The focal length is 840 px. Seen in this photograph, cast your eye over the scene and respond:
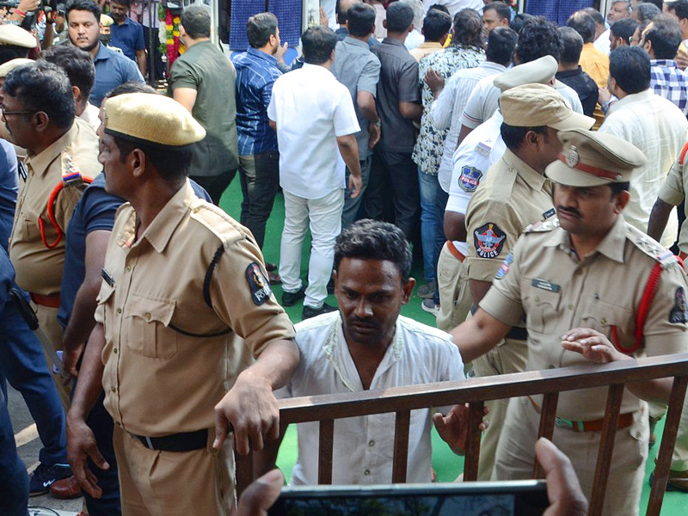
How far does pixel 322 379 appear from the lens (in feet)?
7.47

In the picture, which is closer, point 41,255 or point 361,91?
point 41,255

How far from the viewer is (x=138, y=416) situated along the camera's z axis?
242 centimetres

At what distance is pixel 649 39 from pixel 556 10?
11.6 feet

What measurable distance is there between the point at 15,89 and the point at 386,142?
319 cm

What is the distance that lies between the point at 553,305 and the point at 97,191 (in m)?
1.54

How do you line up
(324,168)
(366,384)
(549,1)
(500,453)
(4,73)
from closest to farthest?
(366,384)
(500,453)
(4,73)
(324,168)
(549,1)

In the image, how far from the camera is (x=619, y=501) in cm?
255

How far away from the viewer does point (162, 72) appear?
12240 millimetres

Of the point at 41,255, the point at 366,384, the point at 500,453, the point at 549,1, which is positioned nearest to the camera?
the point at 366,384

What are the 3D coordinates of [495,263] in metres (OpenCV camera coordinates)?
(0.60, 0.02, 3.27)

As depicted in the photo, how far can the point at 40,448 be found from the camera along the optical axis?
398 centimetres

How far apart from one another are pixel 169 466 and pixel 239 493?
0.53m

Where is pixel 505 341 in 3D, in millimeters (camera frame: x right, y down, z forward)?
(629, 326, 3268)

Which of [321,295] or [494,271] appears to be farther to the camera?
[321,295]

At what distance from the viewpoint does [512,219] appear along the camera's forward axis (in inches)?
127

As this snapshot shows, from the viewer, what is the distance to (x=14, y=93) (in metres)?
3.08

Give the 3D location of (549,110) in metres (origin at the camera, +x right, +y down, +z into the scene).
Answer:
(0.76, -0.55, 3.09)

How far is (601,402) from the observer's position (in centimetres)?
253

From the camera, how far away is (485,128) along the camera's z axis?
149 inches

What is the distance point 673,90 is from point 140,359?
3887mm

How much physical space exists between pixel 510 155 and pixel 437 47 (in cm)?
290
